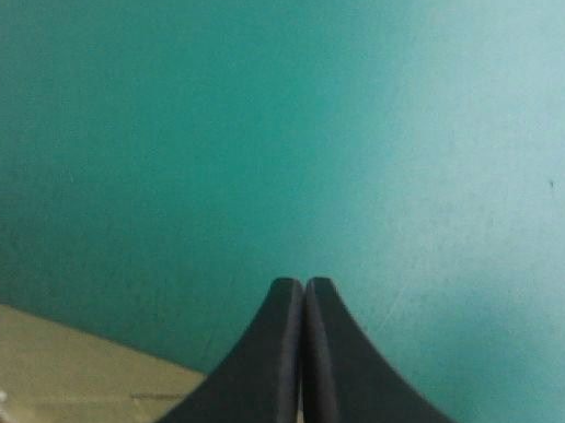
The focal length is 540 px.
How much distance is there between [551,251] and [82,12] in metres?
0.351

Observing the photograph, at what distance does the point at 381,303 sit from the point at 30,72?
12.13 inches

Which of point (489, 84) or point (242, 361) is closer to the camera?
point (242, 361)

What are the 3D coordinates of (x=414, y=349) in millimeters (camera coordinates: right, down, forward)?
(66, 68, 274)

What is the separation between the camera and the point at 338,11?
0.322m

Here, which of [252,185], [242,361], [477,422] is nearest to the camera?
[242,361]

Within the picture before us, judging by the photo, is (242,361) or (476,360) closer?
(242,361)

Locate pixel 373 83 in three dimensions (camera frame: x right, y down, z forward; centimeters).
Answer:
(5.3, -7.4, 30.6)

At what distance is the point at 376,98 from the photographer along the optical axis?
0.998 ft

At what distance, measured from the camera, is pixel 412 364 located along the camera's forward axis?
10.76 inches

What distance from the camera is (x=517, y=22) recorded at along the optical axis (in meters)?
0.282

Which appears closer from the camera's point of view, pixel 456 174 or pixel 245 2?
pixel 456 174

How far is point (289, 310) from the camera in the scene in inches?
4.00

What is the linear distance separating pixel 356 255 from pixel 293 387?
8.36 inches

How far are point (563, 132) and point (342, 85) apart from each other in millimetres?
120

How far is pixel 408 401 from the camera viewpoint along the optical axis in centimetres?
7.5

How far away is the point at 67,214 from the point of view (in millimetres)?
369

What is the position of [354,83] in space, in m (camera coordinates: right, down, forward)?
(0.042, -0.075, 0.311)

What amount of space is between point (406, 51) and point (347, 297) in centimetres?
14.2

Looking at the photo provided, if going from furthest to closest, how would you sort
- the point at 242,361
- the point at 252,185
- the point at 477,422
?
the point at 252,185 > the point at 477,422 > the point at 242,361

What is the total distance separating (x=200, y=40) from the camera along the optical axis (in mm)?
356

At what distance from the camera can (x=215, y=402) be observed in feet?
0.243

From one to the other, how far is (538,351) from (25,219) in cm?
32.6
